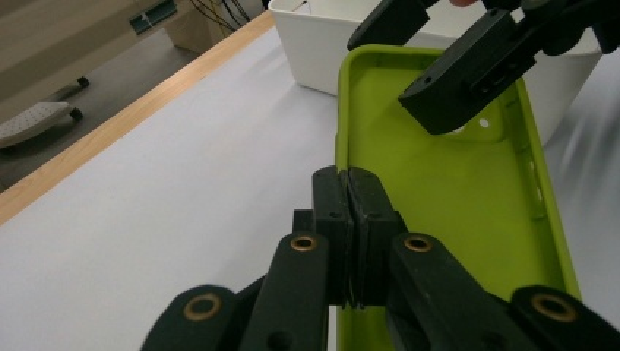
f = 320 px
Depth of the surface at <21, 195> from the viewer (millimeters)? I'd estimate 381 mm.
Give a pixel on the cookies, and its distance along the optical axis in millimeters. The camera can't see the cookies from here.
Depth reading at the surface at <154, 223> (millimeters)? Somewhere near 290 mm.
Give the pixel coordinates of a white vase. I can't find the white vase in this picture.
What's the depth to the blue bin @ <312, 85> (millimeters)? There isn't a blue bin in this view.
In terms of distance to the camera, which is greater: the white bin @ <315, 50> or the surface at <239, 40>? The surface at <239, 40>, by depth.
